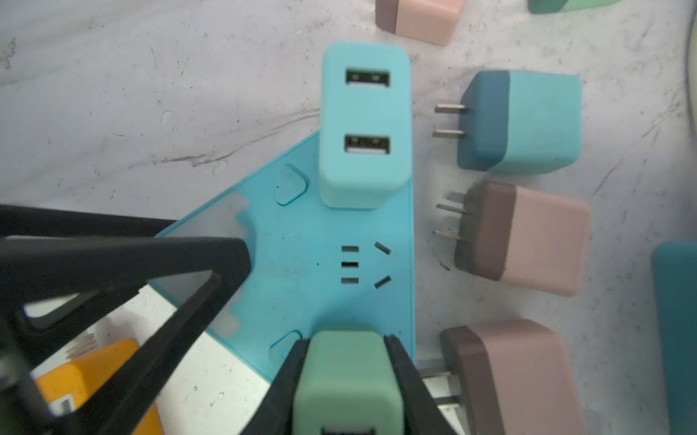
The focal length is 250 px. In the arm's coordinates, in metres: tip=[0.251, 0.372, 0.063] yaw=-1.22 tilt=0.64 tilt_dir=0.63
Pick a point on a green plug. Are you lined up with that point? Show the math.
Green plug: at (347, 380)
Where the gripper would land if lowered vertically: (341, 350)
Offset right in the picture ≈ 0.008 m
Offset up in the picture ≈ 0.005 m, ignoring height (the point only appears below the landing spot because of the viewpoint)
Picture right, in the arm's axes = (cos(yaw), sin(yaw)) = (cos(-1.22), sin(-1.22)) = (0.344, -0.939)
Picture up, in the arm's axes = (-sin(yaw), cos(yaw)) = (0.939, 0.344)
Move = offset right · picture right + offset up · picture up = 0.008 · (0.344, -0.939) + 0.005 · (0.939, 0.344) = (0.007, -0.006) m
New position = tip + move = (0.251, 0.372) + (0.007, -0.006) = (0.258, 0.366) m
Distance to move = √(0.007² + (-0.006)²) = 0.009 m
Lined up (within 0.02 m)? 0.009 < 0.02, so yes
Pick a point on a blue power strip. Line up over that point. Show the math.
Blue power strip: at (302, 256)
Where the gripper would land if lowered vertically: (341, 350)
Offset right in the picture ≈ -0.018 m
Offset up in the picture ≈ 0.033 m
Picture right, in the arm's axes = (cos(yaw), sin(yaw)) = (cos(-1.22), sin(-1.22)) = (0.344, -0.939)
Picture up, in the arm's axes = (-sin(yaw), cos(yaw)) = (0.939, 0.344)
Move = offset right · picture right + offset up · picture up = -0.018 · (0.344, -0.939) + 0.033 · (0.939, 0.344) = (0.025, 0.028) m
New position = tip + move = (0.251, 0.372) + (0.025, 0.028) = (0.276, 0.400) m
Distance to move = √(0.025² + 0.028²) = 0.038 m
Already lined up (within 0.02 m)? 0.038 ≥ 0.02, so no
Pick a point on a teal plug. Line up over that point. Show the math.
Teal plug: at (363, 124)
Where the gripper would land if lowered vertically: (341, 350)
Offset right in the picture ≈ 0.013 m
Offset up in the picture ≈ 0.068 m
Picture right, in the arm's axes = (cos(yaw), sin(yaw)) = (cos(-1.22), sin(-1.22)) = (0.344, -0.939)
Picture up, in the arm's axes = (-sin(yaw), cos(yaw)) = (0.939, 0.344)
Move = offset right · picture right + offset up · picture up = 0.013 · (0.344, -0.939) + 0.068 · (0.939, 0.344) = (0.068, 0.011) m
New position = tip + move = (0.251, 0.372) + (0.068, 0.011) = (0.319, 0.383) m
Distance to move = √(0.068² + 0.011²) = 0.069 m
Already lined up (within 0.02 m)? 0.069 ≥ 0.02, so no
